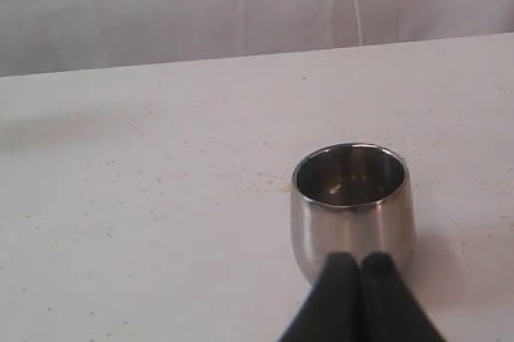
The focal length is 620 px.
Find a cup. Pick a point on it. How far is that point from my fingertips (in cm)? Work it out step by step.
Where the fingertips would meet: at (359, 297), depth ≈ 12.0 cm
Cup: at (350, 188), depth ≈ 38.6 cm
Ahead = object depth - fingertip depth = 38.6 - 12.0 = 26.6 cm
Right of the fingertips ≈ -0.2 cm
Down from the fingertips ≈ 0.3 cm
Total distance = √(ahead² + right² + down²) = √(26.6² + (-0.2)² + 0.3²) = 26.6 cm
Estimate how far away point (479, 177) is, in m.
0.476
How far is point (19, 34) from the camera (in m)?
0.770
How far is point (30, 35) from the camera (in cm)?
77.2
